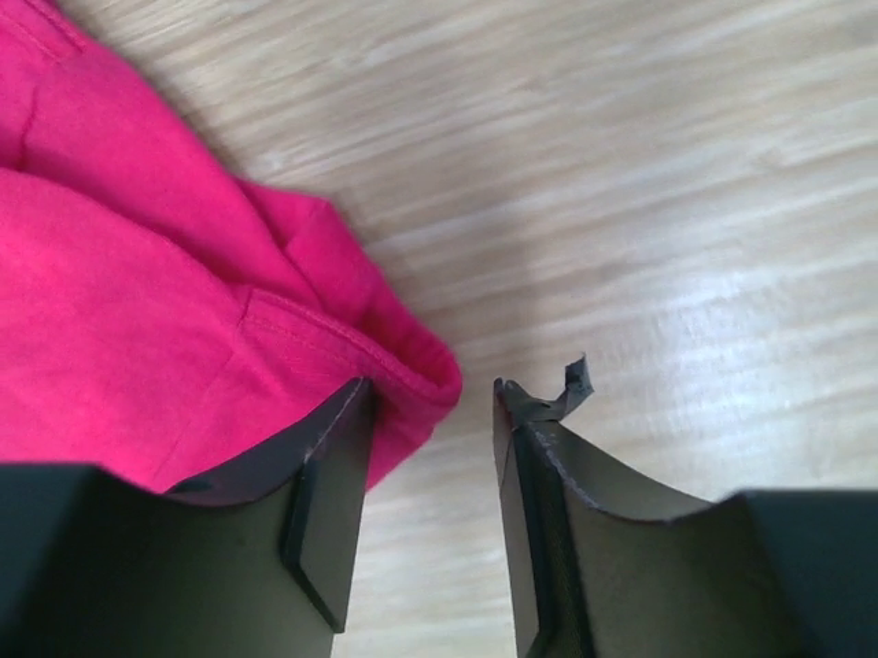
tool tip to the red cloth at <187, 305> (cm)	7.7
